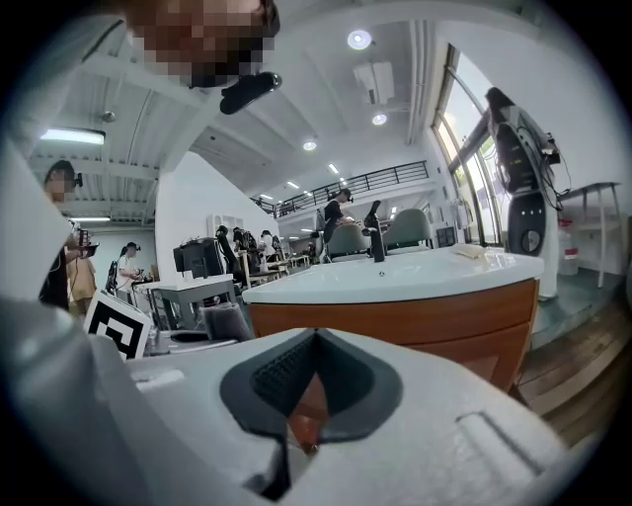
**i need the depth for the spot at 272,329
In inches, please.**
12.0in

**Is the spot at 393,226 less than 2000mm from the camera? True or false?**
True

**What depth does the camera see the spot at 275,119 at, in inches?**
142.3in

